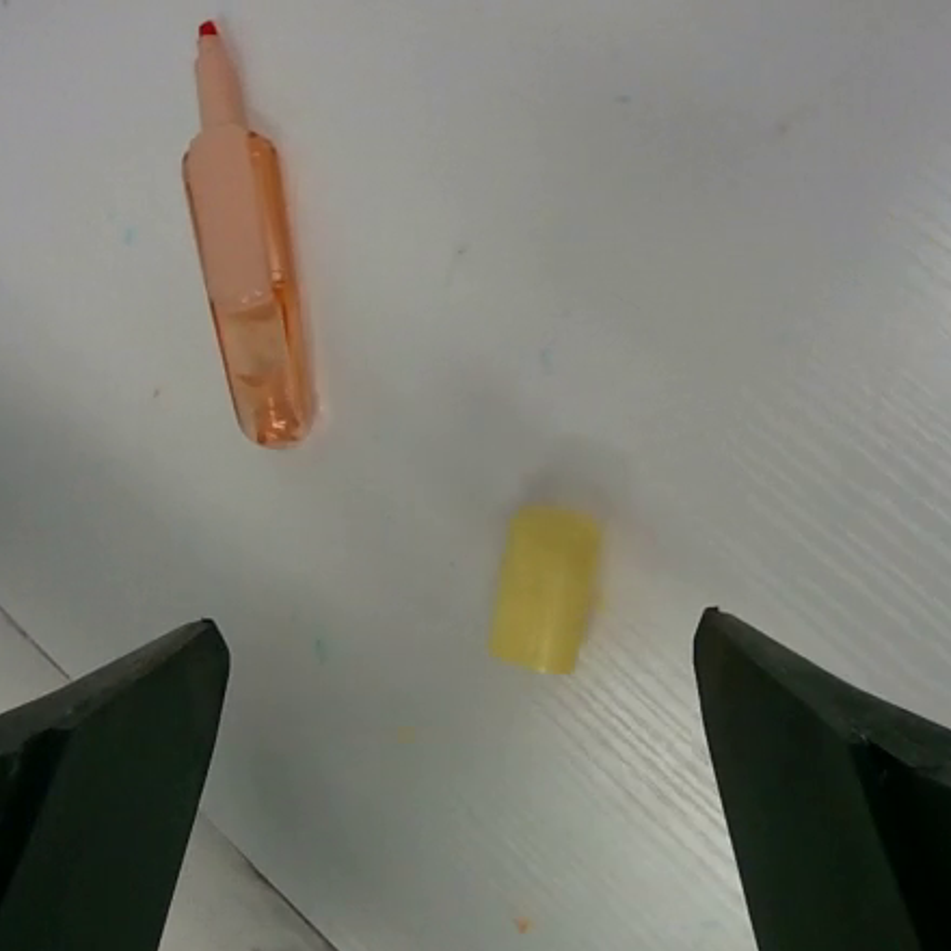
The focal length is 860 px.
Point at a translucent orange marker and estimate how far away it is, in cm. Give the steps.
Position in the image: (249, 314)
Opposite edges: (196, 242), (290, 226)
Size in pixels = sqrt((290 - 196)**2 + (242 - 226)**2) = 95 px
True size ~ 2.6 cm
Distance from the camera = focal length * true size / size in pixels = 860 * 2.6 / 95 = 23.5 cm
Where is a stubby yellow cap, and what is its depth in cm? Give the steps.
Position in the image: (547, 588)
Opposite edges: (534, 672), (561, 505)
Size in pixels = sqrt((561 - 534)**2 + (672 - 505)**2) = 169 px
True size ~ 4.2 cm
Distance from the camera = focal length * true size / size in pixels = 860 * 4.2 / 169 = 21.4 cm
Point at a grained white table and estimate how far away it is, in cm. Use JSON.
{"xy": [874, 260], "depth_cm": 19.2}
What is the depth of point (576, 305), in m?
0.215
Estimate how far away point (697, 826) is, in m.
0.224
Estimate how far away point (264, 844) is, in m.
0.268
